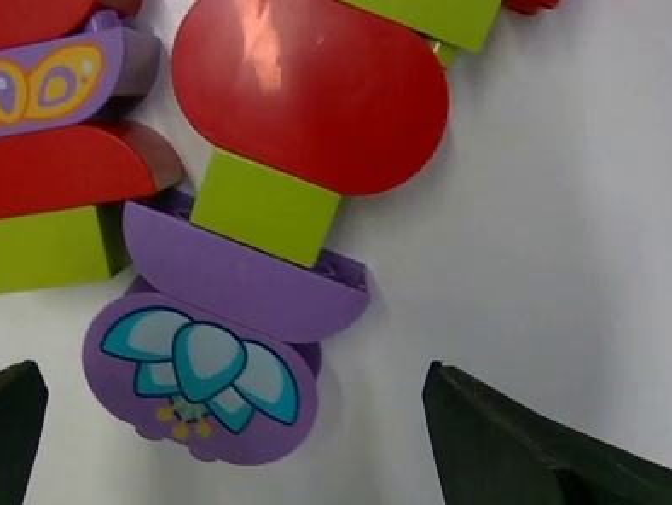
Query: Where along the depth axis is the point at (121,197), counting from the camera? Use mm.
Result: 156 mm
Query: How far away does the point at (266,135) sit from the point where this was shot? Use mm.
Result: 153 mm
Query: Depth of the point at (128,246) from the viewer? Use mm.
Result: 159 mm
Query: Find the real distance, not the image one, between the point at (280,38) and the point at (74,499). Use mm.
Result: 161 mm
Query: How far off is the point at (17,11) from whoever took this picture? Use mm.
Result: 147 mm
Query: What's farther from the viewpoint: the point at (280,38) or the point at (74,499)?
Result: the point at (74,499)
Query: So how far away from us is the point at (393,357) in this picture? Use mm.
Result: 196 mm
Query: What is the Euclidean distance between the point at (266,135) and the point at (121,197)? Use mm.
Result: 38 mm
